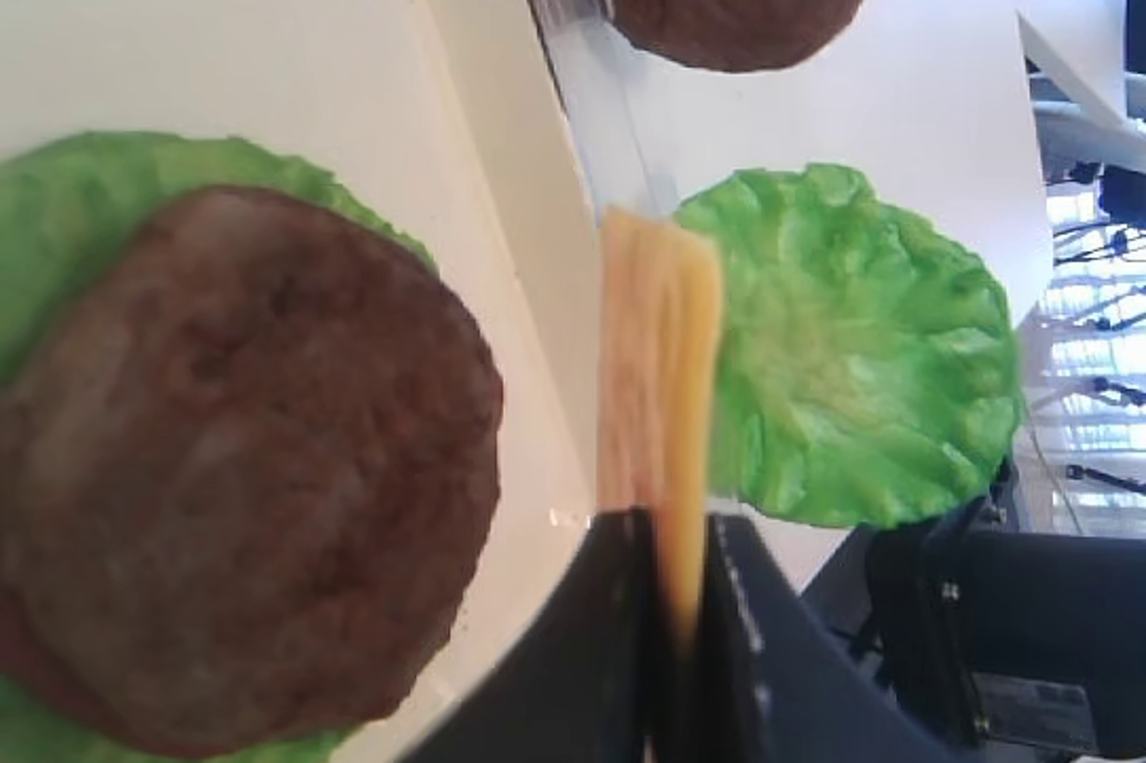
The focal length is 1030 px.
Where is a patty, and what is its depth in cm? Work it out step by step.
Location: (248, 470)
Edges: (95, 695), (415, 258)
Span in the image = sqrt((415 - 95)^2 + (695 - 258)^2) = 542 px
True span ≈ 8.6 cm
Depth = focal length * true span / span in the image = 1030 * 8.6 / 542 = 16.3 cm
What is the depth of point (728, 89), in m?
0.373
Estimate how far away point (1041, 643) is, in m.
0.457
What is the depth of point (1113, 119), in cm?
109.3
